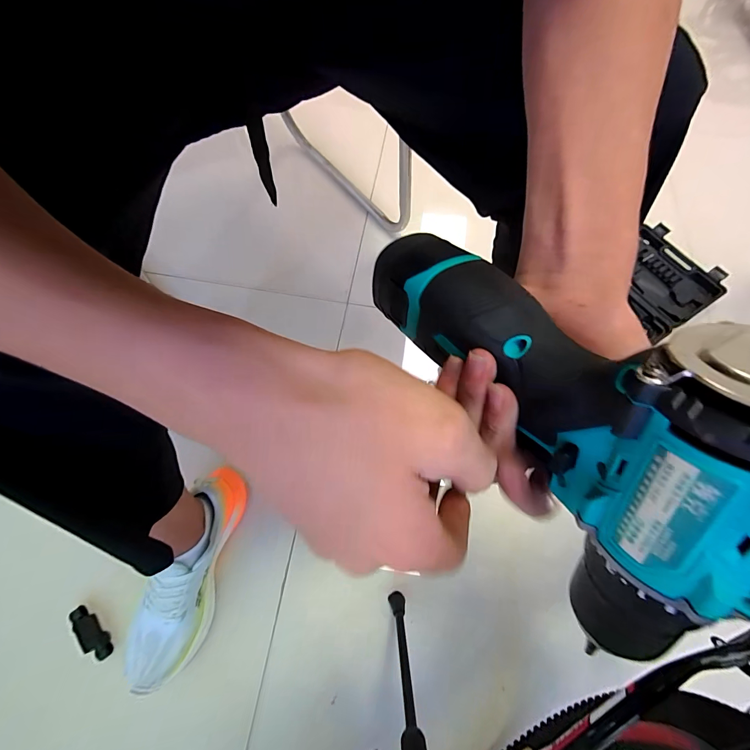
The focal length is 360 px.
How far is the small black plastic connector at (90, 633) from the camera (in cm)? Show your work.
Edges: (72, 610), (107, 658)
Real size ≈ 8.3 cm
Size in pixels = √((107 − 72)² + (658 − 610)²) = 59 px
Distance from the camera = focal length × real size / size in pixels = 360 × 8.3 / 59 = 50.6 cm
